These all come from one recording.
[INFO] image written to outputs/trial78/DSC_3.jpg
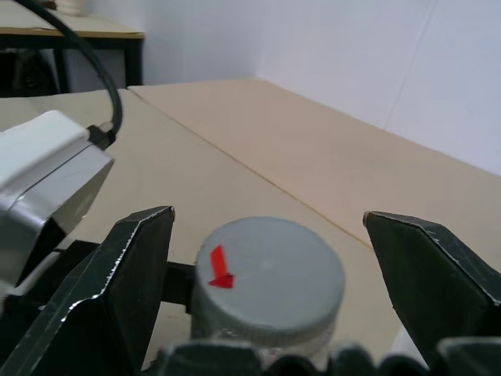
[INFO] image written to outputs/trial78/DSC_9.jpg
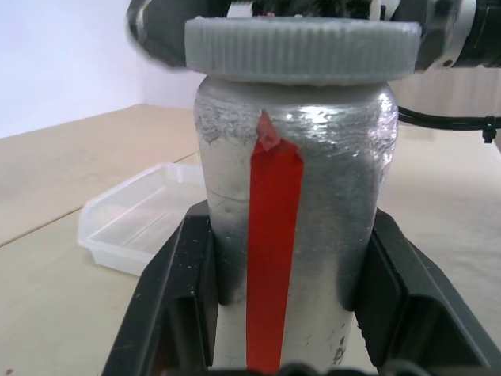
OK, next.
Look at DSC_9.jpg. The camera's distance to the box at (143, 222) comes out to 10.6 in.
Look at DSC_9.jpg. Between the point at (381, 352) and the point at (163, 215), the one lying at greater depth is the point at (163, 215).
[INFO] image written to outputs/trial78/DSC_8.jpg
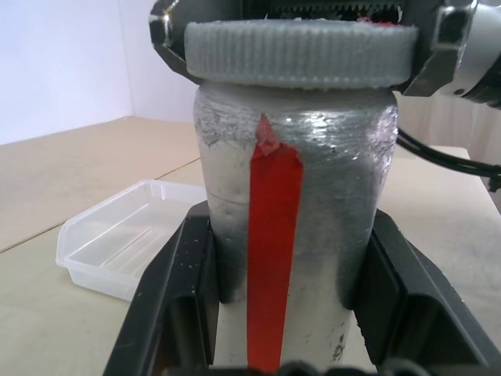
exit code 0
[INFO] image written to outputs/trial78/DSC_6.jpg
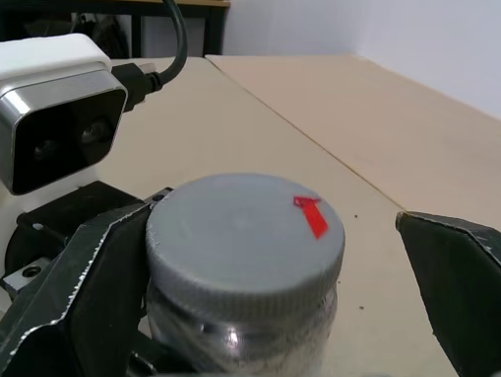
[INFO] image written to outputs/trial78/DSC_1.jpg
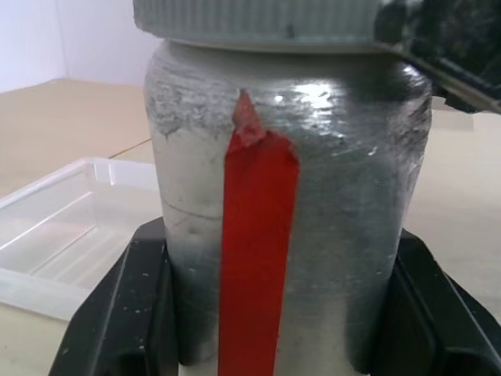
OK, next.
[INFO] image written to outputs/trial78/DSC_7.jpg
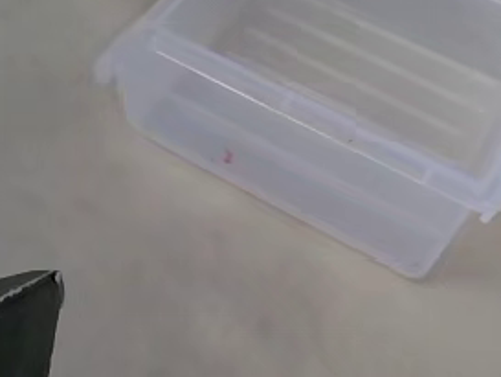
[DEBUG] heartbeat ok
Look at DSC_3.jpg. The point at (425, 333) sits 2.9 in from the camera.
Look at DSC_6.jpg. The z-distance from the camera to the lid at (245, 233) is 3.4 in.
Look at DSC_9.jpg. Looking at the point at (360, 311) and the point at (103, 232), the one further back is the point at (103, 232).
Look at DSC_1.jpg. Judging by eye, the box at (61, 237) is 10.3 in from the camera.
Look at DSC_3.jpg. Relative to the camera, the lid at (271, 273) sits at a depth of 3.9 in.
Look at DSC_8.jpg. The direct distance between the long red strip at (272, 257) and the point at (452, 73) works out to 2.0 in.
